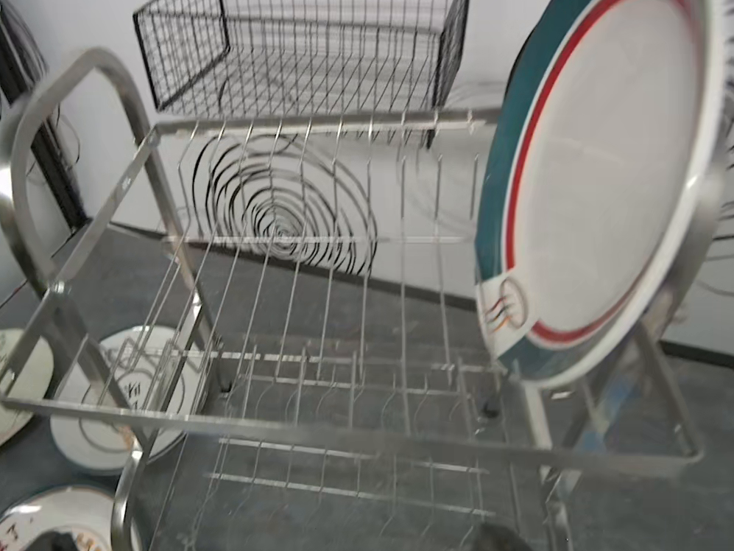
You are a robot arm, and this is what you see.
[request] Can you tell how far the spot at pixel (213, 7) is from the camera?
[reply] The spot at pixel (213, 7) sits about 52.4 centimeters away.
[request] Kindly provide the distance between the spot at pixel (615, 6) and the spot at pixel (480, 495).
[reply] That's roughly 42.1 centimeters.
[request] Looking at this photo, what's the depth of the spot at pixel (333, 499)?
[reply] It's 50.9 centimeters away.
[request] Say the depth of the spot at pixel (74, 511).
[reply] Depth: 47.5 centimeters.
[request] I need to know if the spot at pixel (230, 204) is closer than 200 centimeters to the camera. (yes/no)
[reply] Yes
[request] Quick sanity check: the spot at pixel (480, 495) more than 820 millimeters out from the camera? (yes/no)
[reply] No
